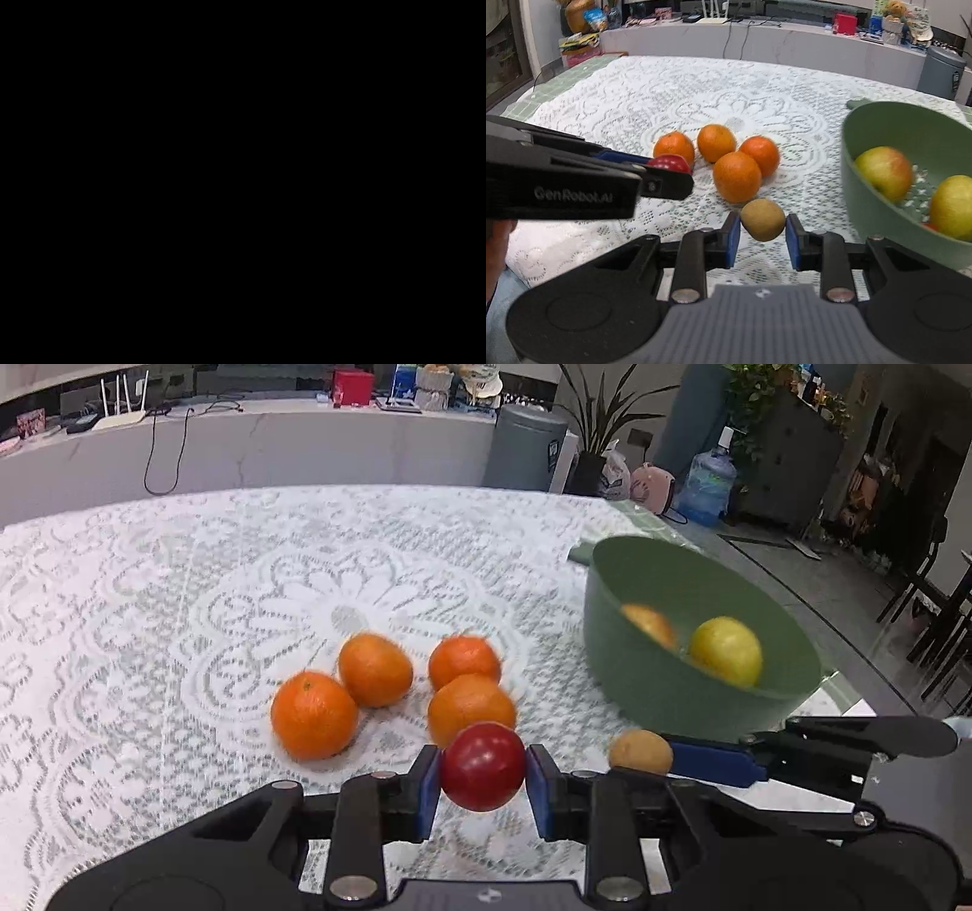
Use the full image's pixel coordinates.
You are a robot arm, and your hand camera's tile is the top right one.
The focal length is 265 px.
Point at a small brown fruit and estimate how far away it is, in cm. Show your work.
Pixel: (762, 220)
Opposite edges: (748, 202), (777, 236)
Size in the image = sqrt((777 - 748)**2 + (236 - 202)**2) = 45 px
True size ~ 2.5 cm
Depth = focal length * true size / size in the image = 265 * 2.5 / 45 = 14.7 cm
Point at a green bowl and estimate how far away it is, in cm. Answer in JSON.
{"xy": [933, 135], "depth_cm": 27.0}
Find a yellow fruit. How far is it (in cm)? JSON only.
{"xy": [958, 207], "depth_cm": 18.7}
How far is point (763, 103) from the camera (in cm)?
42.6
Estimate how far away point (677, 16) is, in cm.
180.0
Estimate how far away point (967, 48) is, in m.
1.37
